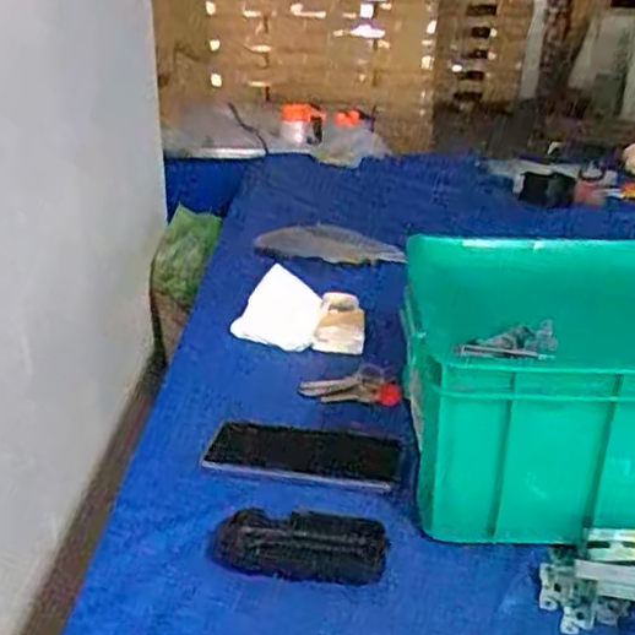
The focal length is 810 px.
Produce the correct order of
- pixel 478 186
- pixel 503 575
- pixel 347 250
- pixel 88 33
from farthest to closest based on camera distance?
pixel 478 186, pixel 88 33, pixel 347 250, pixel 503 575

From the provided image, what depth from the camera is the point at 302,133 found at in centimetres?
209.5

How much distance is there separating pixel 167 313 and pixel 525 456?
3.777ft

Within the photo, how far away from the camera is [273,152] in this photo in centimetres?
210.0

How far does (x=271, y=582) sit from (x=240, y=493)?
0.313 feet

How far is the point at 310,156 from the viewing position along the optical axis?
2.089 metres

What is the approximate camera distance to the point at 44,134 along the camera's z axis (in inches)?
55.48

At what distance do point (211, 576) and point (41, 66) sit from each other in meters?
1.174

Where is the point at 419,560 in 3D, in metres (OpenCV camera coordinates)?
(0.071, 0.168, 0.551)

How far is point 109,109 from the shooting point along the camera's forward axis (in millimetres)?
1616

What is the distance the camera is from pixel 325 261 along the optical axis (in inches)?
45.12

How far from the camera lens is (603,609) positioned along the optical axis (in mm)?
502

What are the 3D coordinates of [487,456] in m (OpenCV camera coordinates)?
(0.118, 0.097, 0.560)

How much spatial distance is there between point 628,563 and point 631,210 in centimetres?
119.7

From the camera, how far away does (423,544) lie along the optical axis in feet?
1.862

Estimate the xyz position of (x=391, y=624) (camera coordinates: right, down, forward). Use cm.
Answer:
(4.8, 19.9, 51.6)

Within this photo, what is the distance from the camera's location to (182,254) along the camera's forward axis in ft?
5.234

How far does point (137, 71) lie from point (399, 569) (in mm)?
1316

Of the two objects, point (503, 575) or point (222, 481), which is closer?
point (503, 575)

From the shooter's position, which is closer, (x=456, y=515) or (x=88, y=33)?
(x=456, y=515)

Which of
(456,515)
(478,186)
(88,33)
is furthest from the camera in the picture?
(478,186)

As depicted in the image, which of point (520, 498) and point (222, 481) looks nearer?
point (520, 498)

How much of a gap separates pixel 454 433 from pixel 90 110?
123.0 cm
